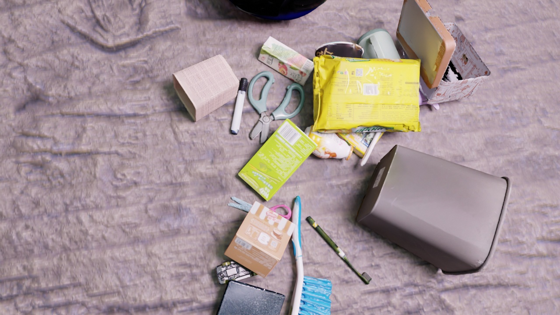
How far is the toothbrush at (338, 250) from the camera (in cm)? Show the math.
Edge pixels: (306, 218), (369, 282)
True size across the view ≈ 18.8 cm
Size in the image = sqrt((369 - 306)^2 + (282 - 218)^2) = 90 px
Focal length ≈ 400 px
Depth = focal length * true size / size in the image = 400 * 18.8 / 90 = 83.6 cm
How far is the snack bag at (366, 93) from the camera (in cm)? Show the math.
Edge pixels: (313, 93), (419, 93)
True size across the view ≈ 21.7 cm
Size in the image = 419 - 313 = 106 px
Depth = focal length * true size / size in the image = 400 * 21.7 / 106 = 81.9 cm
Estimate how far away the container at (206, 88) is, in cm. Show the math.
Edge pixels: (180, 99), (231, 68)
True size across the view ≈ 12.6 cm
Size in the image = sqrt((231 - 180)^2 + (99 - 68)^2) = 60 px
Depth = focal length * true size / size in the image = 400 * 12.6 / 60 = 84.0 cm
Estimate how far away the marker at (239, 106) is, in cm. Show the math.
Edge pixels: (244, 77), (233, 134)
True size across the view ≈ 12.7 cm
Size in the image = sqrt((244 - 233)^2 + (134 - 77)^2) = 58 px
Depth = focal length * true size / size in the image = 400 * 12.7 / 58 = 87.6 cm
